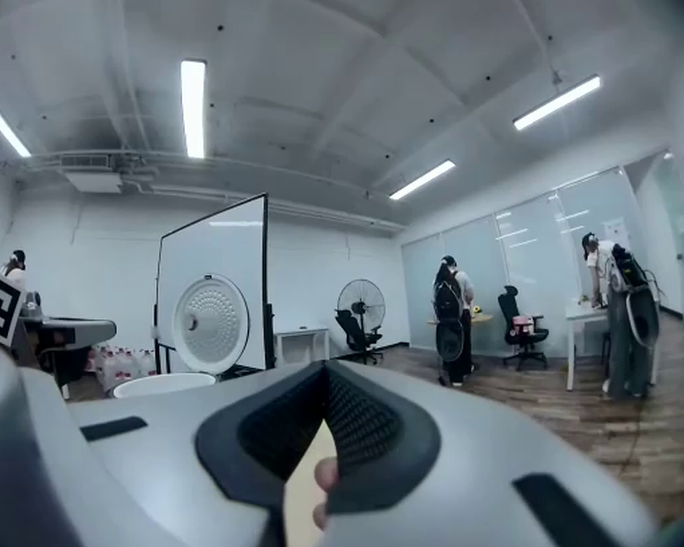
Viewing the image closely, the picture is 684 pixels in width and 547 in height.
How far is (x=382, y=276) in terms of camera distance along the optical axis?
4.472m

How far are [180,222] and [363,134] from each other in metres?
3.298

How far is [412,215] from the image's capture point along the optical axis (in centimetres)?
445.6

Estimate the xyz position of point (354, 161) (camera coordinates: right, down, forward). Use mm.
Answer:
(253, -2155, 3560)

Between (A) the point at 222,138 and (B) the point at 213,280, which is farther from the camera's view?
(A) the point at 222,138

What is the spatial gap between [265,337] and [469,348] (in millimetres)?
2548

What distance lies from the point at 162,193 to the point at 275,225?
190.3 centimetres

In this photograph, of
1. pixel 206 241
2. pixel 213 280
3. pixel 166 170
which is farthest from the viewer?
pixel 166 170

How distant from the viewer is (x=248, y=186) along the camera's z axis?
3.102 m

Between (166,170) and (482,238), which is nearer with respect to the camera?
(166,170)

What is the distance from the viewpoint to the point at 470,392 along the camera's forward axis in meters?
1.885

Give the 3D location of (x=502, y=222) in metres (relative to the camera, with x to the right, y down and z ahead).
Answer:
(2.652, -0.801, 2.808)

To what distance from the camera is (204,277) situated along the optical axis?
486mm

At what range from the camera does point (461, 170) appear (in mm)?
3379

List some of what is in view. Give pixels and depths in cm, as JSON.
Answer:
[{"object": "lid", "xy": [210, 325], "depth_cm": 46.8}]

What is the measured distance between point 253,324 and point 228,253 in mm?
419

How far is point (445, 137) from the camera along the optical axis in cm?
260.1

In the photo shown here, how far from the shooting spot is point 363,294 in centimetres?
282.2
